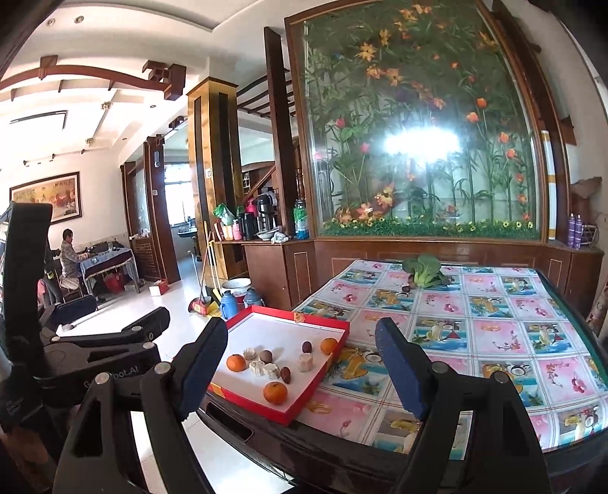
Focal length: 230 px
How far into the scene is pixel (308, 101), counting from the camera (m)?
1.52 m
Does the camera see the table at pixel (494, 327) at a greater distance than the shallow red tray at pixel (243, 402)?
yes
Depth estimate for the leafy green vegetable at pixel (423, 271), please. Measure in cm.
62 cm
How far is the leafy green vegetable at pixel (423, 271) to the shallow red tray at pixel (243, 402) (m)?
0.58 m
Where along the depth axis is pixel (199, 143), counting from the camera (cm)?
203 cm
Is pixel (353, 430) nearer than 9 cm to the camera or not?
no
